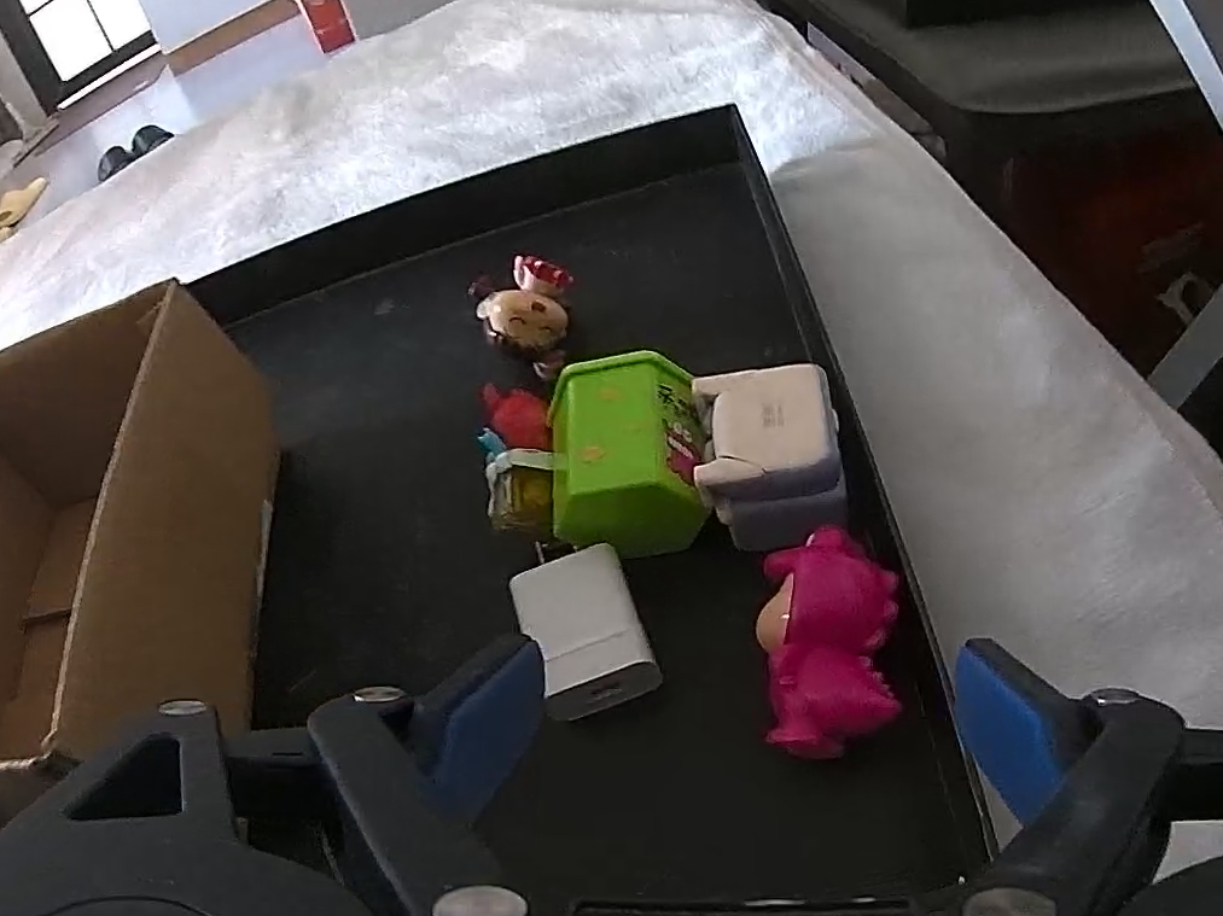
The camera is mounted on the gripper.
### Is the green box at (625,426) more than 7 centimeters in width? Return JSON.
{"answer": false}

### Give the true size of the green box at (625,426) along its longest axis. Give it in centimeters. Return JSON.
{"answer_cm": 6.2}

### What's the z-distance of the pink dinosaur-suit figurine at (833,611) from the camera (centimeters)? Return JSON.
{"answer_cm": 23.0}

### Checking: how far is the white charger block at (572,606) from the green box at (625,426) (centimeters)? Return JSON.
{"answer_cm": 5.5}

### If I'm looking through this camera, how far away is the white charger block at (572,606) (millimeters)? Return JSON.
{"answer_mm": 255}

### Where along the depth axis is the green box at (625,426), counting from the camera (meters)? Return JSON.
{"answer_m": 0.262}

